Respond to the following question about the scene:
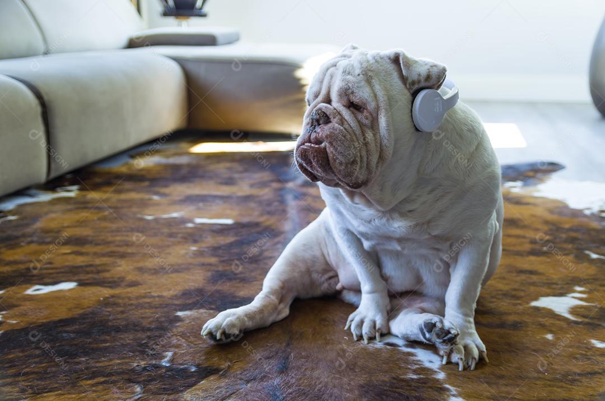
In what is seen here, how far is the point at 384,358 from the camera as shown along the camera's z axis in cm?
141

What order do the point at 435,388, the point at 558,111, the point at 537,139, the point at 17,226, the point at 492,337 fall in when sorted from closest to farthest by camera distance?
the point at 435,388
the point at 492,337
the point at 17,226
the point at 537,139
the point at 558,111

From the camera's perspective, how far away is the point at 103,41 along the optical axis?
430cm

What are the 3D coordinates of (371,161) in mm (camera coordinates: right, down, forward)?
(145, -81, 1292)

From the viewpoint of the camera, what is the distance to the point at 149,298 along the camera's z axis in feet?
5.74

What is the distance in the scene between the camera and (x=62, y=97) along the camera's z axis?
2789mm

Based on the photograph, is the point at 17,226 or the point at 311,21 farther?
the point at 311,21

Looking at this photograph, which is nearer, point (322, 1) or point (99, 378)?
point (99, 378)

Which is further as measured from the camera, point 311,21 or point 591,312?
point 311,21

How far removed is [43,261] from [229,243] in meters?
0.62

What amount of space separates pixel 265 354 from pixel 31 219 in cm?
141

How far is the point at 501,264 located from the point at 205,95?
2514 millimetres

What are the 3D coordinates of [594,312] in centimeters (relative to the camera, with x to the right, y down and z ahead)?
(79, 30, 167)

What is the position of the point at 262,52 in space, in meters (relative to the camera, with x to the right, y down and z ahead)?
(-0.26, -0.96, 4.01)

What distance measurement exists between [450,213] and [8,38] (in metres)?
2.93

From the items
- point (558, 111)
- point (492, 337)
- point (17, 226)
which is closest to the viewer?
point (492, 337)

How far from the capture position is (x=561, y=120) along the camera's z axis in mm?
4641

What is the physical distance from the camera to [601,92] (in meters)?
4.46

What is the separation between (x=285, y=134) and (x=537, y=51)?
2.85 meters

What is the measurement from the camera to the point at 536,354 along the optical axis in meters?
1.45

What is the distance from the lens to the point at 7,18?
343 centimetres

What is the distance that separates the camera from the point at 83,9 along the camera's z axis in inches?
162

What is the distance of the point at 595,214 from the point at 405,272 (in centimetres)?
136
